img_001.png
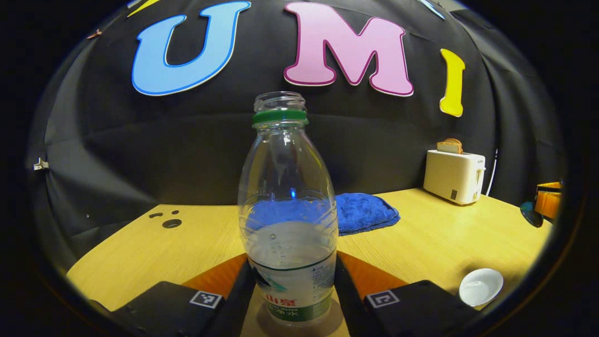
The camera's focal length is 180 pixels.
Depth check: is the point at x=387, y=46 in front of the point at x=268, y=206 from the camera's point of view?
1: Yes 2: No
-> 2: No
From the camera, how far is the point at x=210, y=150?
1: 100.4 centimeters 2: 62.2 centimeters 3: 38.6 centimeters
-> 3: 38.6 centimeters
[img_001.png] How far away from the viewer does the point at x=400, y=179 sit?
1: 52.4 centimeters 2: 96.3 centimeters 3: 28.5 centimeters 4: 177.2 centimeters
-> 1: 52.4 centimeters
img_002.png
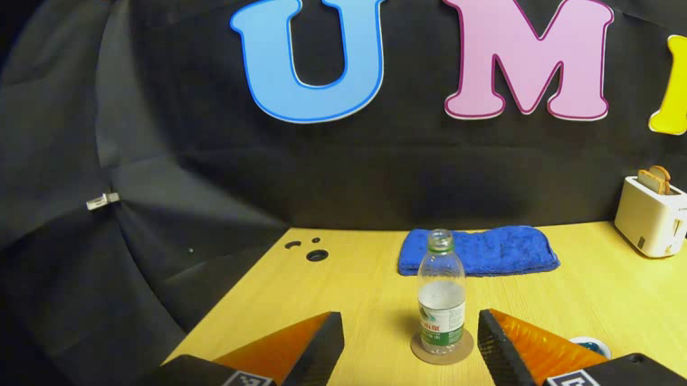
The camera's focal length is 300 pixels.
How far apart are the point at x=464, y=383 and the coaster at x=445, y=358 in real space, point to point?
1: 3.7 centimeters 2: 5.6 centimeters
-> 2: 5.6 centimeters
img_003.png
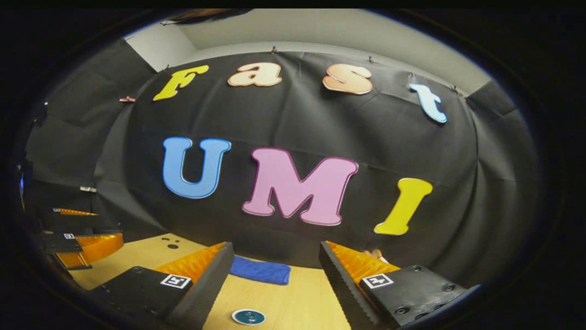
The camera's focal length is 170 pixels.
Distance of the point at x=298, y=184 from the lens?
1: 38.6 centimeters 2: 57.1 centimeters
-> 2: 57.1 centimeters
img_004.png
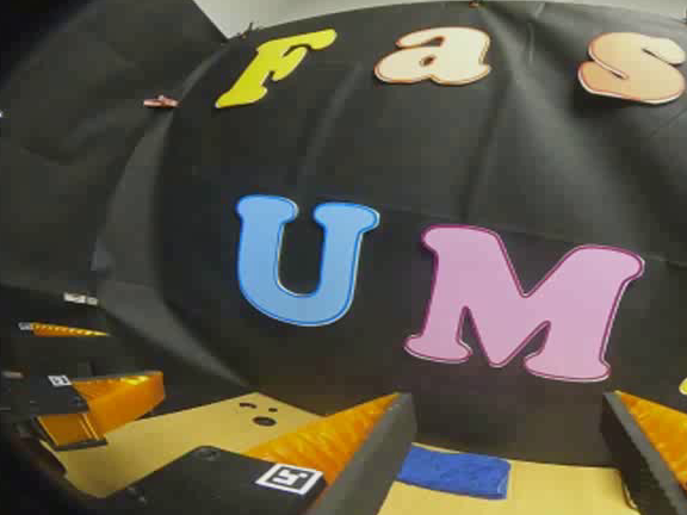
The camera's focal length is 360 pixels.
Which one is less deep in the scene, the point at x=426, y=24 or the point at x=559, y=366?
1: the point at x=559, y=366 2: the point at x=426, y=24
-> 1: the point at x=559, y=366
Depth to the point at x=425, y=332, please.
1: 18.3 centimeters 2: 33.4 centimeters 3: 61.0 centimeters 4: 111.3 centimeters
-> 3: 61.0 centimeters
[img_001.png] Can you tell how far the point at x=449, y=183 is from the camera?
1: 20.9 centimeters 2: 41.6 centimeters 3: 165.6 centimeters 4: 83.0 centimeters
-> 2: 41.6 centimeters
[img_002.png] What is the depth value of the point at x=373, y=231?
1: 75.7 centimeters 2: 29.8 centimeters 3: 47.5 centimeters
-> 1: 75.7 centimeters
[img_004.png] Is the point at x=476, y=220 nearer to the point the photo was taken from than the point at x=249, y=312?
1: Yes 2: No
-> 1: Yes
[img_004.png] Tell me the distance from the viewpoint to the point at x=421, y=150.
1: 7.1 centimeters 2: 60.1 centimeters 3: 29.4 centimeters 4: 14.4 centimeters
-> 2: 60.1 centimeters
